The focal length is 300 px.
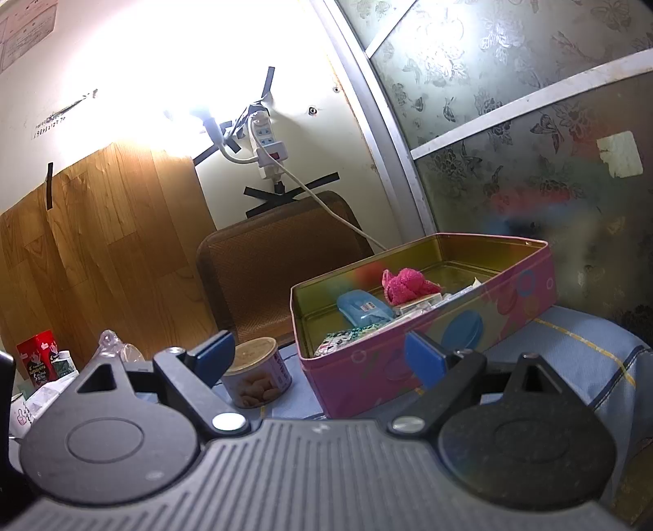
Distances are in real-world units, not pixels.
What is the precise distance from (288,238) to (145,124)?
0.450 meters

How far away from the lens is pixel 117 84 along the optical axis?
1.823 ft

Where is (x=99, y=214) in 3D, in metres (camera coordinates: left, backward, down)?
(0.513, -0.567, -0.111)

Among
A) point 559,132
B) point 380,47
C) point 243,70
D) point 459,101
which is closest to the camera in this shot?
point 559,132

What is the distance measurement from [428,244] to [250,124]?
444 millimetres

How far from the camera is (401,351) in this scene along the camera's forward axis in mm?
244

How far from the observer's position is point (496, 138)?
395 millimetres

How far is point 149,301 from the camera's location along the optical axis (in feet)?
2.006

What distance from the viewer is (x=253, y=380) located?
12.28 inches

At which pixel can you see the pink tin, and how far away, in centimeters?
[469, 327], 25.0 centimeters

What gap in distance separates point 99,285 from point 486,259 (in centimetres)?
79.8

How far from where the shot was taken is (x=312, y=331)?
0.480 m

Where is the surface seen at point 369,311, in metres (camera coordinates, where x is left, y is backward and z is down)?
(-0.065, -0.389, 0.064)

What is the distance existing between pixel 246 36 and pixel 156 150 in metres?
0.392

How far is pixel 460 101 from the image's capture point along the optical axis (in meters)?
0.428

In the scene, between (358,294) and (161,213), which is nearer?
(358,294)

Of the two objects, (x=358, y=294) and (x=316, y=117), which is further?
(x=316, y=117)

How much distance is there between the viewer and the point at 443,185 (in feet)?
1.922
